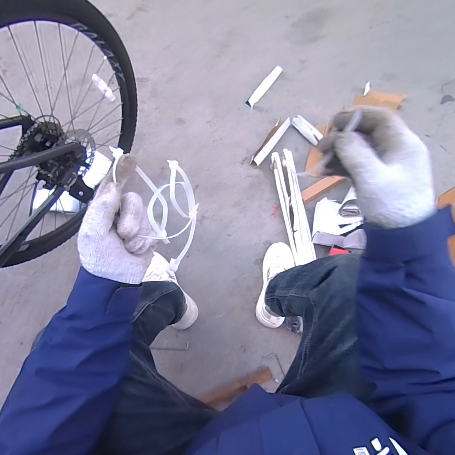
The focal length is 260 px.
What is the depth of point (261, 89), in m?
1.158
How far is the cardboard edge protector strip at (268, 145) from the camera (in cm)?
107.6
